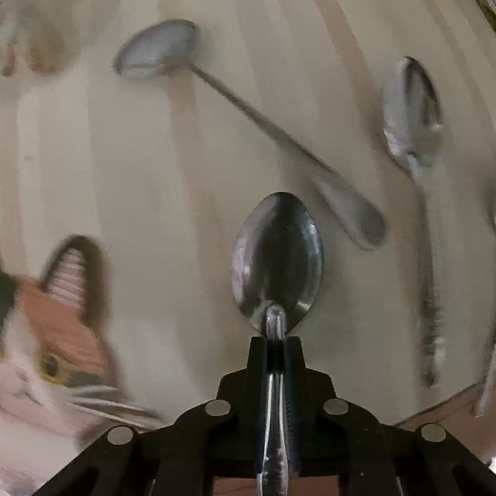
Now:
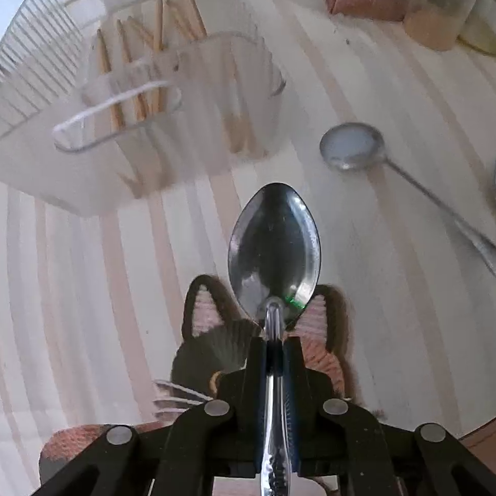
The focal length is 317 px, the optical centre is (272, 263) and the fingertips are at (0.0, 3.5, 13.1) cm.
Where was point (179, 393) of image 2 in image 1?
out of view
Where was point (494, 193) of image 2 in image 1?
[379, 119]
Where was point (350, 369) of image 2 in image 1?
[109, 349]
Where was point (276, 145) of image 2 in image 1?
[68, 57]
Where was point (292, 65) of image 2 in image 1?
out of view
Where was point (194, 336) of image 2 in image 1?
out of view
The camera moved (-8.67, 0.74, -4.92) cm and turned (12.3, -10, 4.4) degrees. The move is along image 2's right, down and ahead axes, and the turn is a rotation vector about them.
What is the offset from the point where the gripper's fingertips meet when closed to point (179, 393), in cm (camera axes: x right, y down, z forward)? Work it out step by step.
In image 1: out of view, so can't triangulate
Depth by eye: about 16.4 cm
Right of the camera: about -5.3 cm
Down from the camera: about 7.4 cm
Offset = (right, down, depth) - fingertips = (-5.3, 7.4, 16.4) - (0.0, 3.5, 13.1) = (-5.3, 3.9, 3.3) cm
Is that point where the fingertips would close? no
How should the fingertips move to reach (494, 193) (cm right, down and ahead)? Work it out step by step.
In image 1: (379, 119)
Lens distortion: too large to triangulate
Depth by eye: about 18.1 cm
Right of the camera: about 15.8 cm
Down from the camera: about -5.0 cm
Offset = (right, down, depth) - fingertips = (15.8, -5.0, 18.1) - (0.0, 3.5, 13.1) = (15.8, -8.5, 5.0) cm
Is that point where the fingertips would close? no
